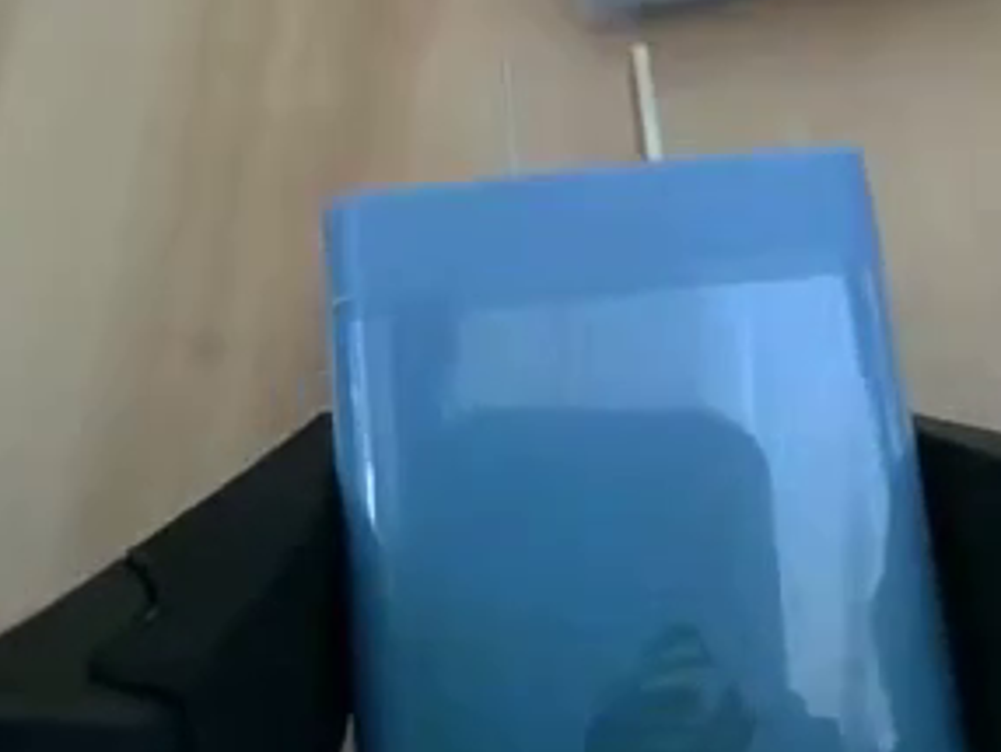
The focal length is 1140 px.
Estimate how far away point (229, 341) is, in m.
0.114
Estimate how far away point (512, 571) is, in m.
0.081
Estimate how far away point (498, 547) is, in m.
0.081
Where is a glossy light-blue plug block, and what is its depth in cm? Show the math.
Position in the image: (631, 508)
Edges: (348, 558), (922, 493)
Size in pixels = √((922 - 348)² + (558 - 493)²) = 578 px
True size ≈ 4.2 cm
Depth = focal length × true size / size in pixels = 1140 × 4.2 / 578 = 8.3 cm
